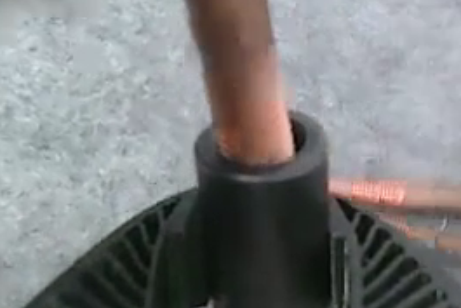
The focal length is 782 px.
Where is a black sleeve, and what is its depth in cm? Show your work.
Position in the image: (265, 248)
Edge pixels: (203, 246), (331, 238)
Size in pixels = √((331 − 203)² + (246 − 238)²) = 128 px
True size ≈ 2.0 cm
Distance = focal length × true size ÷ size in pixels = 782 × 2.0 ÷ 128 = 12.2 cm
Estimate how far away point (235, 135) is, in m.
0.11
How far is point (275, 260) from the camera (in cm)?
11.7
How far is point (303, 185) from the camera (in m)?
0.11
